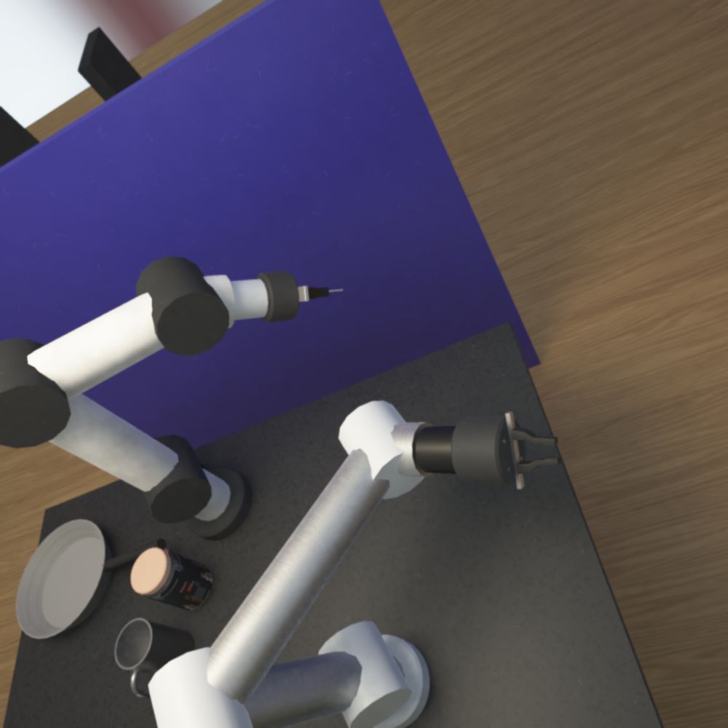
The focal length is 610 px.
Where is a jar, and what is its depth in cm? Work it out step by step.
Pixel: (171, 579)
Opposite edges: (134, 564), (208, 594)
Size in the image = sqrt((208 - 134)**2 + (594 - 564)**2) = 80 px
Physical size ~ 14.5 cm
Depth = focal length * physical size / size in the image = 610 * 14.5 / 80 = 110.6 cm
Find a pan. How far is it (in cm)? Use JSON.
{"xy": [68, 578], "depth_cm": 131.8}
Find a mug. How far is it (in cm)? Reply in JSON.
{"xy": [158, 651], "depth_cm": 101.9}
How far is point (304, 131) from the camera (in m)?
1.120
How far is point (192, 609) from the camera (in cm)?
113.1
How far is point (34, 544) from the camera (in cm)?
240.4
